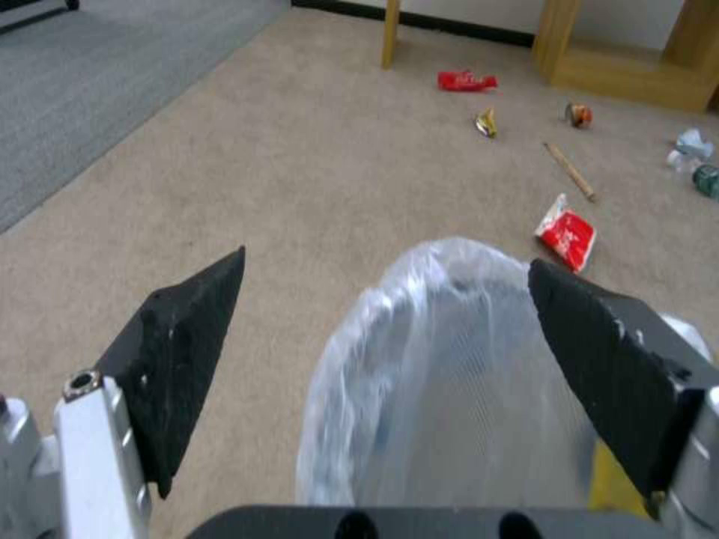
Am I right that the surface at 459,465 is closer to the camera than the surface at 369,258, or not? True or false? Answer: True
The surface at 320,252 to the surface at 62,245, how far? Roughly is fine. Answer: About 449 mm
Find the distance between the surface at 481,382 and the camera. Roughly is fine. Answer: About 277 mm
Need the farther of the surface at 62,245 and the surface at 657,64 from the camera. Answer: The surface at 657,64
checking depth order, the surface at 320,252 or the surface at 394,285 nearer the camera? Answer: The surface at 394,285
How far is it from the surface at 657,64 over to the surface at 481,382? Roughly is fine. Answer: About 1767 mm
